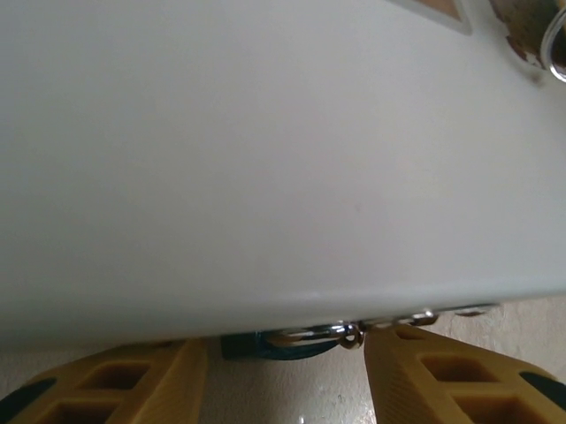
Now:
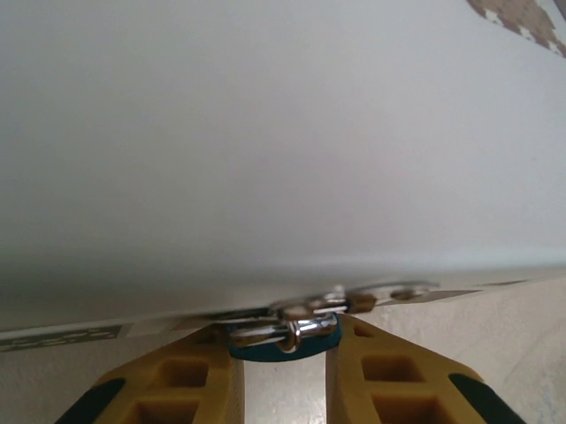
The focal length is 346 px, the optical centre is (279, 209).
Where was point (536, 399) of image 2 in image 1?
out of view
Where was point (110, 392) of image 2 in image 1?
on the gripper
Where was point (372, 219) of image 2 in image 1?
out of view
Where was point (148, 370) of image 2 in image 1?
on the gripper
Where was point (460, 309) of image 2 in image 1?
[551, 321]
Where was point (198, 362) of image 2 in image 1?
on the gripper
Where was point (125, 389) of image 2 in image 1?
on the gripper
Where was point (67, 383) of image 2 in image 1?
out of view
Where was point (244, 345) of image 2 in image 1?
on the gripper
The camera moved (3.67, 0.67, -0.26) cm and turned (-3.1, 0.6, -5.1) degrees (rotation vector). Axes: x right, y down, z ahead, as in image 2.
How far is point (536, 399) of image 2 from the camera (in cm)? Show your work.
Match in image 1: out of view, so can't triangulate
Depth ≈ 19.2 cm
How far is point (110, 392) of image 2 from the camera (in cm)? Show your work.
Match in image 1: it moves with the camera, so can't triangulate
Depth ≈ 6.0 cm
